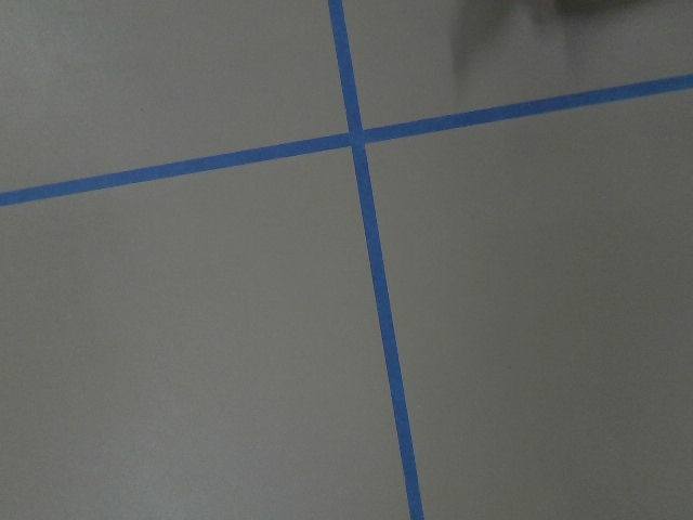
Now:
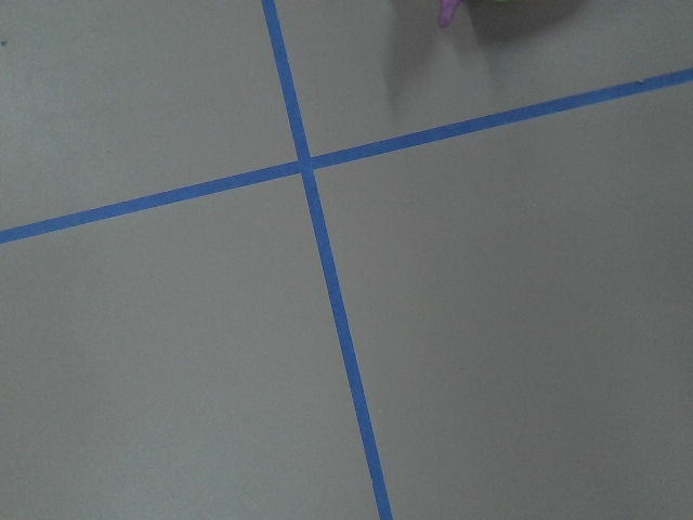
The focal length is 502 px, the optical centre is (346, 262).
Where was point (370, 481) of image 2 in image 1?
[403, 479]
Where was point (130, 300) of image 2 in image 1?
[159, 273]
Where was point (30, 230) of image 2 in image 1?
[54, 190]
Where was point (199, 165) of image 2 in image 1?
[241, 131]
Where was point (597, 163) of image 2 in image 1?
[675, 156]
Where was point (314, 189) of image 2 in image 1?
[364, 165]
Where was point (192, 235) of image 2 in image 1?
[229, 207]
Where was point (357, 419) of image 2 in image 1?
[394, 414]
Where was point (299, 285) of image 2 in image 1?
[341, 268]
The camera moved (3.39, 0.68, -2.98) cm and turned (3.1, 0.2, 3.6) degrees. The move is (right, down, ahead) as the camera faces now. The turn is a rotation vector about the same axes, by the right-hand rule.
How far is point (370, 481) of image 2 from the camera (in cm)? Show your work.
Match in image 1: (403, 479)
Lens distortion: small
Without the rotation = (403, 479) rotated by (-3.1, -0.2, -3.6) degrees = (417, 508)
Disparity in x = 417 - 370 = 47 px
Pixels from centre = 417 - 346 = 71 px
Depth = (focal length × move right - pixels from centre × move ahead) / disparity = (502 × 3.39 - 71 × (-2.98)) / 47 = (1701.78 - (-211.58)) / 47 = 1913.36 / 47 = 40.7 cm
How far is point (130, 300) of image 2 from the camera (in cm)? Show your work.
Match in image 1: (159, 273)
Lens distortion: small
Without the rotation = (159, 273) rotated by (-3.1, -0.2, -3.6) degrees = (158, 312)
Disparity in x = 158 - 130 = 28 px
Pixels from centre = 158 - 346 = -188 px
Depth = (focal length × move right - pixels from centre × move ahead) / disparity = (502 × 3.39 - (-188) × (-2.98)) / 28 = (1701.78 - 560.24) / 28 = 1141.54 / 28 = 40.8 cm
